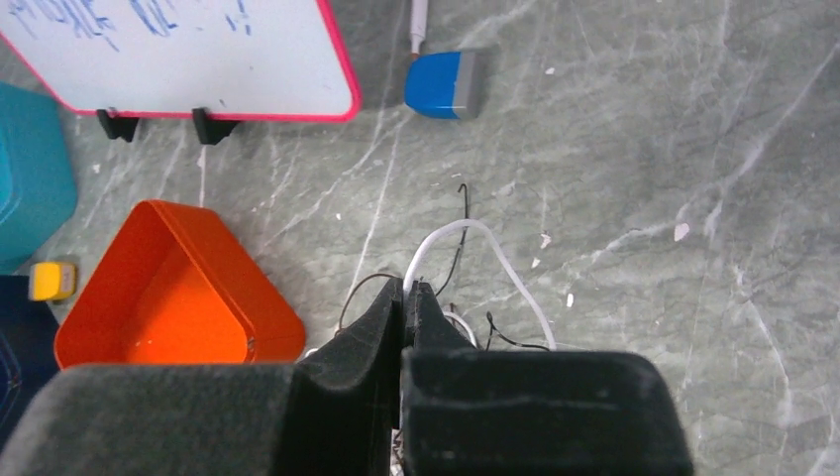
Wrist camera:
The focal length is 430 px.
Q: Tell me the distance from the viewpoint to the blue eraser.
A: 29.8 centimetres
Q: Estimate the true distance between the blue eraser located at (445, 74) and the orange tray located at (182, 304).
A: 32.5 centimetres
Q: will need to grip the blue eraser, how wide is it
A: 5.4 centimetres
